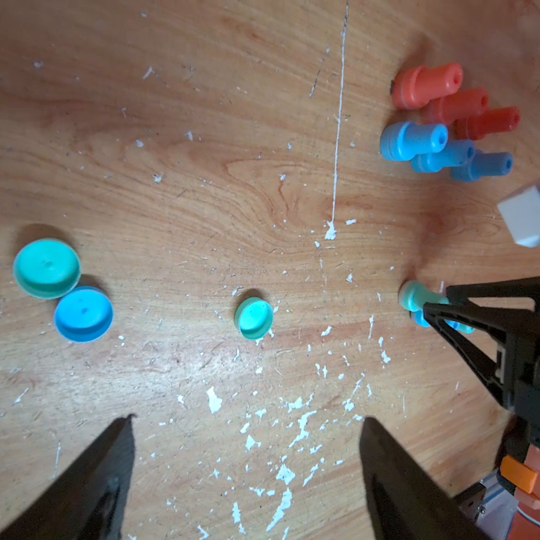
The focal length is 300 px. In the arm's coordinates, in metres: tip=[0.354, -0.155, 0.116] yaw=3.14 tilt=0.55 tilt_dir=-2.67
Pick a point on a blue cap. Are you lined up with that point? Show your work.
Blue cap: pixel (84, 310)
Spot straight below the gripper: (163, 318)
Offset right in the image ≈ -0.041 m
Offset up in the image ≈ 0.014 m
Image right, in the arm's axes = (cos(yaw), sin(yaw)) = (cos(3.14), sin(3.14)) = (-1.000, 0.002)
Image up, in the arm's axes = (-sin(yaw), cos(yaw)) = (-0.002, -1.000)
Move = offset right × image right + offset up × image up = -0.041 × (-1.000, 0.002) + 0.014 × (-0.002, -1.000) = (0.041, -0.014) m
Target = tip + move = (0.354, -0.155) + (0.041, -0.014) = (0.395, -0.169) m
Distance to move = √(0.041² + (-0.014)²) = 0.043 m
Lined up (within 0.02 m)? 0.043 ≥ 0.02, so no
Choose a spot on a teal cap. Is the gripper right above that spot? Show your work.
Teal cap: pixel (48, 261)
Spot straight below the gripper: (163, 318)
Offset right in the image ≈ -0.053 m
Offset up in the image ≈ 0.039 m
Image right, in the arm's axes = (cos(yaw), sin(yaw)) = (cos(3.14), sin(3.14)) = (-1.000, 0.002)
Image up, in the arm's axes = (-sin(yaw), cos(yaw)) = (-0.002, -1.000)
Move = offset right × image right + offset up × image up = -0.053 × (-1.000, 0.002) + 0.039 × (-0.002, -1.000) = (0.053, -0.039) m
Target = tip + move = (0.354, -0.155) + (0.053, -0.039) = (0.407, -0.194) m
Distance to move = √(0.053² + (-0.039)²) = 0.066 m
Lined up (within 0.02 m)? 0.066 ≥ 0.02, so no
